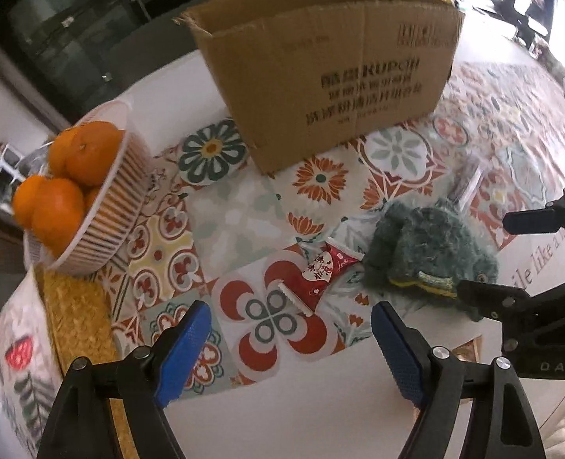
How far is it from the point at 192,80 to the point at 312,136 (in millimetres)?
291

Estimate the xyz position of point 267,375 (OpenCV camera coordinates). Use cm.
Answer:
(-1.4, 12.3, 17.7)

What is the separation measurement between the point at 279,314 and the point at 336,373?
70 mm

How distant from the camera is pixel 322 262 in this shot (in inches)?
7.24

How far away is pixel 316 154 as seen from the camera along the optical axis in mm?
241

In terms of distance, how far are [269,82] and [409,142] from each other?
0.17 metres

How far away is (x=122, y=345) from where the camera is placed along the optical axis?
0.672ft

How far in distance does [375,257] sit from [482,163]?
174 mm

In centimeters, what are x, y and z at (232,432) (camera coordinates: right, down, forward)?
(-4.9, 18.5, 16.0)

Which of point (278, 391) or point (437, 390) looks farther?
point (278, 391)

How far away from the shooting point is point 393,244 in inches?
7.16

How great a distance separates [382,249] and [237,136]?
20.4cm

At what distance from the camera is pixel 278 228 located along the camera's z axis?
22.0cm

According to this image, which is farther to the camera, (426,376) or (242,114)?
(242,114)

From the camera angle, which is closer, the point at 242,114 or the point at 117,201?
the point at 242,114

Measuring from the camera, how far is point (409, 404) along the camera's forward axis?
0.14 m

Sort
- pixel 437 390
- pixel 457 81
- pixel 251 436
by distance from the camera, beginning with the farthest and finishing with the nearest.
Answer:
1. pixel 457 81
2. pixel 251 436
3. pixel 437 390

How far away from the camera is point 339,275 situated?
19.6 cm

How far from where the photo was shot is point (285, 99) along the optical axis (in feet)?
0.52

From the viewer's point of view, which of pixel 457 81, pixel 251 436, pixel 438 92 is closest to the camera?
pixel 251 436

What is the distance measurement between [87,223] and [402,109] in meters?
0.34

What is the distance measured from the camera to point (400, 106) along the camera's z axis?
20.6cm

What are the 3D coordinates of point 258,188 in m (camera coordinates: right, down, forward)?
(-0.024, -0.041, 0.238)
